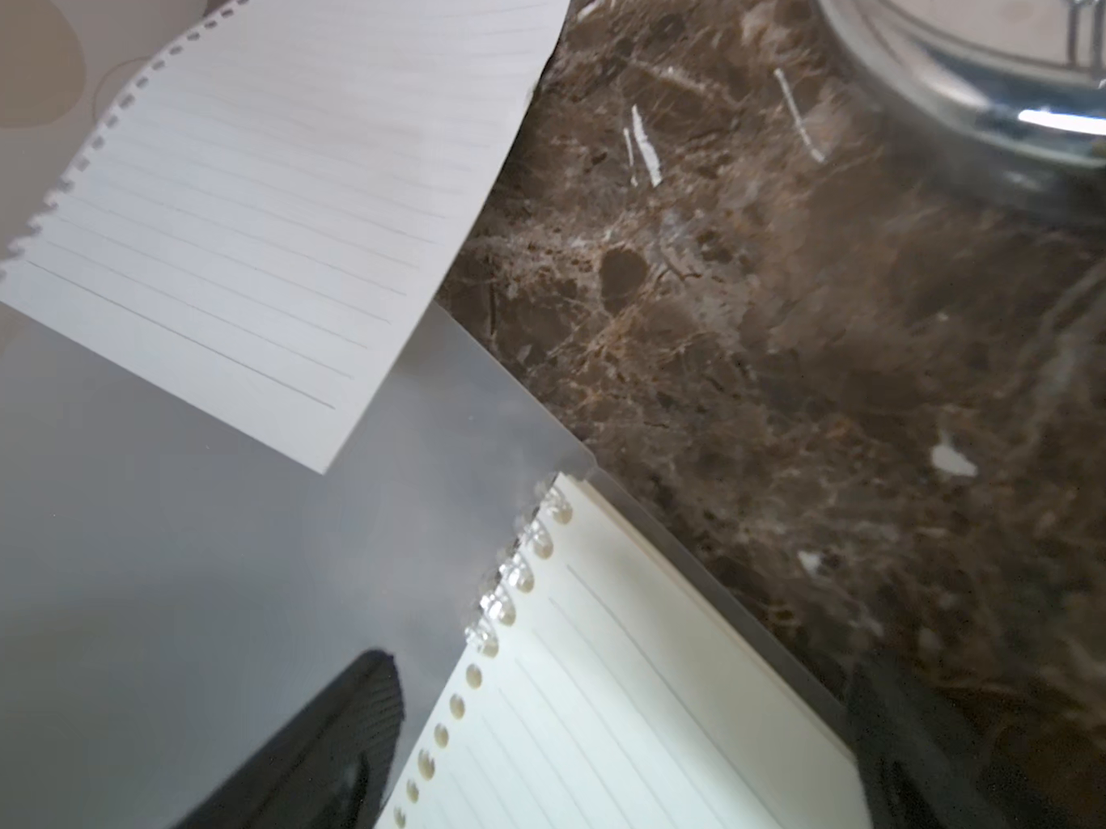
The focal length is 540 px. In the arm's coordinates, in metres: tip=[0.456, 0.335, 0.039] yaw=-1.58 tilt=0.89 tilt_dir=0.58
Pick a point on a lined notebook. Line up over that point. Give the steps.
Lined notebook: pixel (618, 732)
Where the gripper would land: (684, 652)
Gap right in the image ~ -0.016 m
Gap up in the image ~ -0.016 m
Image right, in the arm's axes = (cos(yaw), sin(yaw)) = (cos(-1.58), sin(-1.58)) = (-0.009, -1.000)
Image up, in the arm's axes = (-sin(yaw), cos(yaw)) = (1.000, -0.009)
Move = gap right * image right + gap up * image up = -0.016 * (-0.009, -1.000) + (-0.016) * (1.000, -0.009) = (-0.016, 0.016) m
Goal = tip + move = (0.456, 0.335) + (-0.016, 0.016) = (0.440, 0.351) m
Length of the move = sqrt((-0.016)**2 + 0.016**2) = 0.023 m
Lined up before the move (within 0.02 m)? 0.023 >= 0.02, so no
